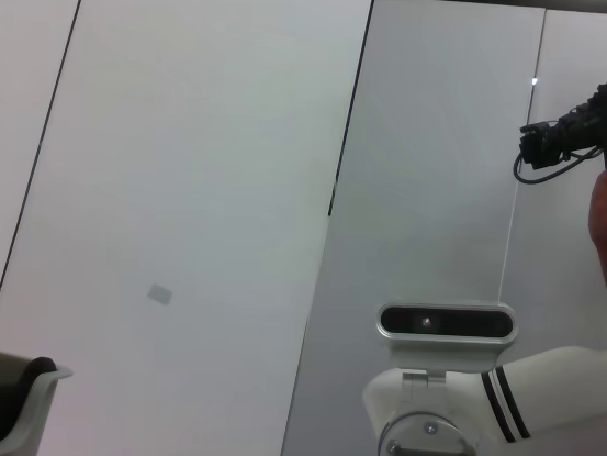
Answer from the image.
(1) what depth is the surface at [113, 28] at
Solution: 833 millimetres
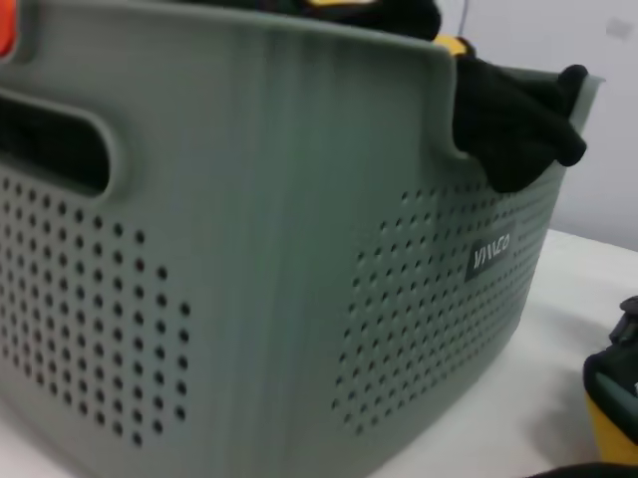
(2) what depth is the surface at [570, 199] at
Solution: 764 millimetres
